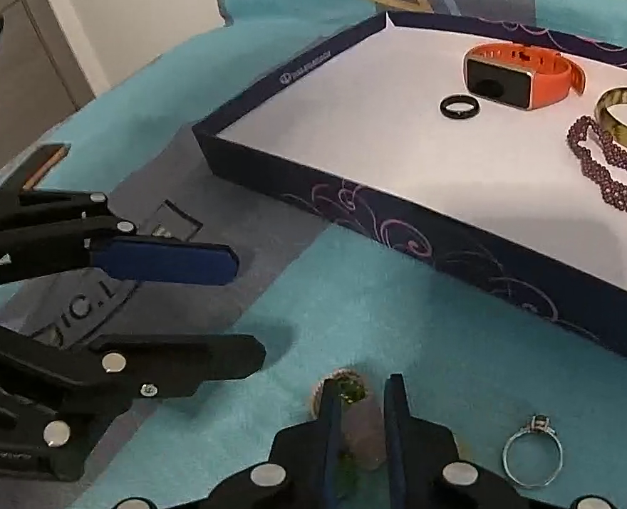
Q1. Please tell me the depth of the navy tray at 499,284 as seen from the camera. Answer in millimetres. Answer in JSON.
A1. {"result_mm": 137}

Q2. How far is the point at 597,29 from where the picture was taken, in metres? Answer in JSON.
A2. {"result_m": 0.243}

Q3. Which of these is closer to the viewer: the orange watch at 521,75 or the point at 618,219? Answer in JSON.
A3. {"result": "point at 618,219"}

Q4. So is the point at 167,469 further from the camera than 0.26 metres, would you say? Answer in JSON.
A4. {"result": false}

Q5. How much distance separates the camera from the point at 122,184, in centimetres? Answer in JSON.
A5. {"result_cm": 28.0}

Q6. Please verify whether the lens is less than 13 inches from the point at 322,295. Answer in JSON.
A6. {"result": true}

